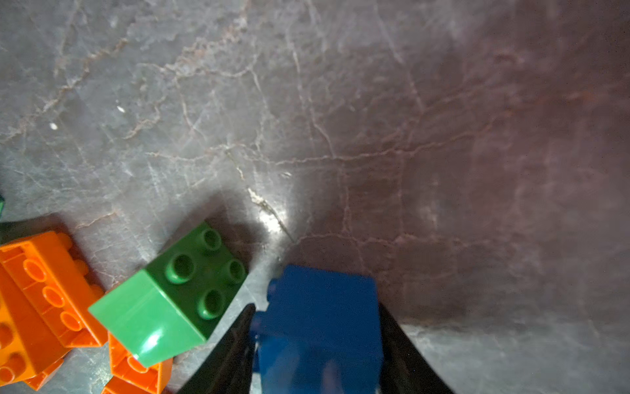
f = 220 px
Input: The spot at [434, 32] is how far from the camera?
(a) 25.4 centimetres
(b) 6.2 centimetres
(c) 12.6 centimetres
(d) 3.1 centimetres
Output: (b)
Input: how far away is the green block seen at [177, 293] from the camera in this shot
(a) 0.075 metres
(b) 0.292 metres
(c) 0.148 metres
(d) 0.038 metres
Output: (a)
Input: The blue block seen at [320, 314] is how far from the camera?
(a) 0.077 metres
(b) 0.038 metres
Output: (a)
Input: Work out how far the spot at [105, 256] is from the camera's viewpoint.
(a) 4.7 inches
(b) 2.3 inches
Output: (a)
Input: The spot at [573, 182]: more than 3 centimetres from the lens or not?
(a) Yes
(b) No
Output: (a)
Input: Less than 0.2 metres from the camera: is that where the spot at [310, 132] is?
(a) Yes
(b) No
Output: (a)
